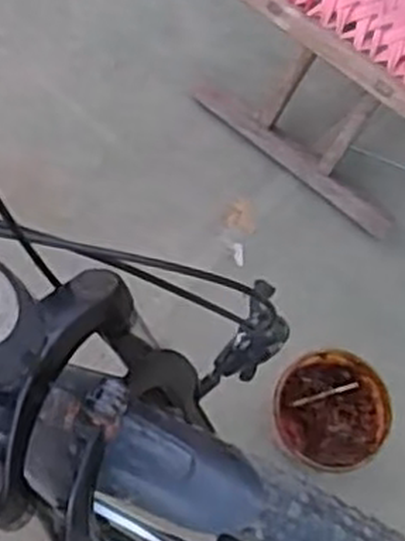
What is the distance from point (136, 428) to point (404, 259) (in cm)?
62.2

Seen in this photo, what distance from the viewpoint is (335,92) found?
3.648ft

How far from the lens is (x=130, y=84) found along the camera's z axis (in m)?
1.109

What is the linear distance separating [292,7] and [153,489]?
511mm

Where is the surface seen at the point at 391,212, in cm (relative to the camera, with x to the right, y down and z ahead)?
(23.4, -7.3, 105.8)

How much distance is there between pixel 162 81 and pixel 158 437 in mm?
683

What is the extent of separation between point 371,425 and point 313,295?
192 mm

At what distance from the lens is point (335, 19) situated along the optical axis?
829 mm

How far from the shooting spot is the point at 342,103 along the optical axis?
1113 millimetres

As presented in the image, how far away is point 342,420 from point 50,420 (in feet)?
1.581

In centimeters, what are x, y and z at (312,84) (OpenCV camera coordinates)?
(14.7, -24.8, 111.6)

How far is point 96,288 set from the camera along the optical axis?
19.40 inches

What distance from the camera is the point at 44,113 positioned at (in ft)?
3.639

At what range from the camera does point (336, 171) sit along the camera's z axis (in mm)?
1052

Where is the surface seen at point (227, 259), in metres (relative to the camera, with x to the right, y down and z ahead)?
(0.031, -0.016, 1.073)

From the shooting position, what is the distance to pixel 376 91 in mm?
808

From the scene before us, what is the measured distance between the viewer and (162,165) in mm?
1096
